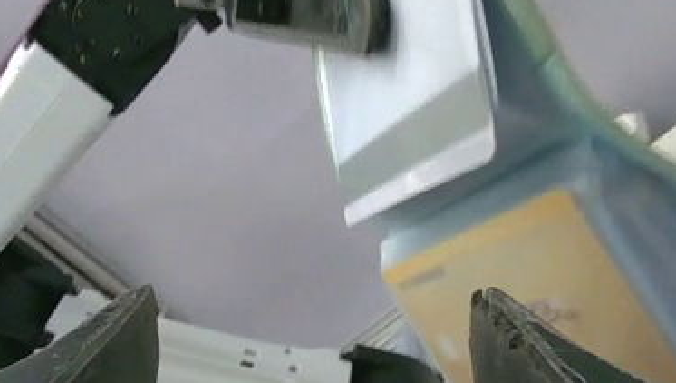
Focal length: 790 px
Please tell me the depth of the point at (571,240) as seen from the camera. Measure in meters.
Roughly 0.175 meters.
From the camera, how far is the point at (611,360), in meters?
Around 0.182 meters.
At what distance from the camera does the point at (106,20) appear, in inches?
Depth: 13.8 inches.
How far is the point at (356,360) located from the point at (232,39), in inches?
Straight line: 13.5 inches.
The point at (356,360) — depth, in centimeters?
It's 51.4 centimeters away.
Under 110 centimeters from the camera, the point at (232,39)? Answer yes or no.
Yes.
